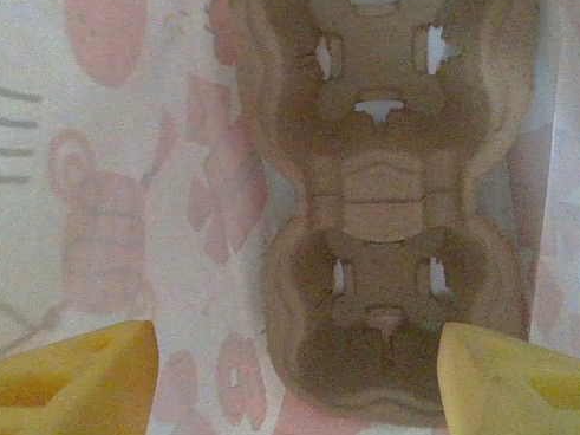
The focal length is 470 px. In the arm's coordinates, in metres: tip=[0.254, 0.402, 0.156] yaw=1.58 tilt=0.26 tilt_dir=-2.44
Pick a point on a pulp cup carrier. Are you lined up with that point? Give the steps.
Pulp cup carrier: pixel (390, 190)
Where the gripper would land: (339, 197)
Error right in the picture: about 0.020 m
Error up in the picture: about 0.004 m
Picture right, in the arm's axes = (cos(yaw), sin(yaw)) = (cos(1.58), sin(1.58)) = (-0.009, 1.000)
Picture up, in the arm's axes = (-sin(yaw), cos(yaw)) = (-1.000, -0.009)
Move = error right * picture right + error up * picture up = 0.020 * (-0.009, 1.000) + 0.004 * (-1.000, -0.009) = (-0.004, 0.020) m
Goal = tip + move = (0.254, 0.402) + (-0.004, 0.020) = (0.250, 0.422) m
Length of the move = sqrt((-0.004)^2 + 0.020^2) = 0.02040 m
Lined up (within 0.02 m)? 0.02040 >= 0.02, so no
